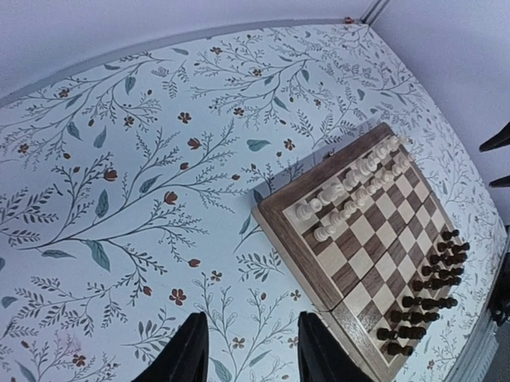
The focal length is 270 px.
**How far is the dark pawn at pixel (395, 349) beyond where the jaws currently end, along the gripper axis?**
I'd say 8.7 centimeters.

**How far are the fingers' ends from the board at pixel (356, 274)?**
I estimate 23.6 centimeters.

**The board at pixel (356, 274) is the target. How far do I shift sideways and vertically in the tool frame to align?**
The alignment correction needed for the board at pixel (356, 274) in the end effector's frame is 12.0 centimeters to the right and 13.0 centimeters down.

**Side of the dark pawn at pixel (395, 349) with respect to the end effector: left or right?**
Right, as far as I can tell.

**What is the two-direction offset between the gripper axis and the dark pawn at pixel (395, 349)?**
Move 17.3 centimeters to the right and 20.3 centimeters down.

